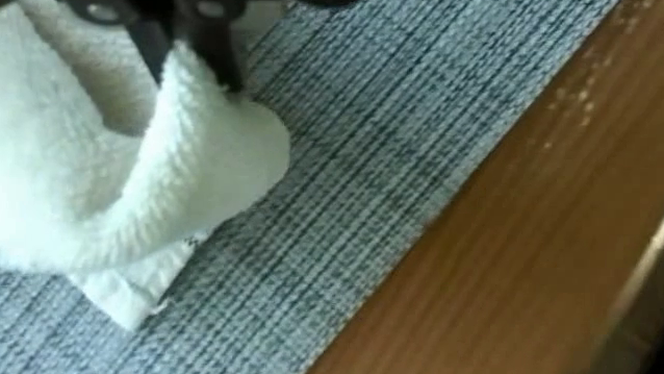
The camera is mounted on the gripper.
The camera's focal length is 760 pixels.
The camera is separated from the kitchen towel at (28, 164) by 7.4 inches.
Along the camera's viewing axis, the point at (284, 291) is 9.0 inches out.
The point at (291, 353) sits 8.9 inches from the camera.
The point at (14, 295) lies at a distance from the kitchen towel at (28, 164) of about 2.8 inches.
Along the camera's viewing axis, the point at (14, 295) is 9.5 inches out.
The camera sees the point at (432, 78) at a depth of 9.1 inches.
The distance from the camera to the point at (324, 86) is 9.3 inches.
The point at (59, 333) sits 9.4 inches from the camera.
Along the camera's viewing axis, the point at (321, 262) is 9.0 inches out.
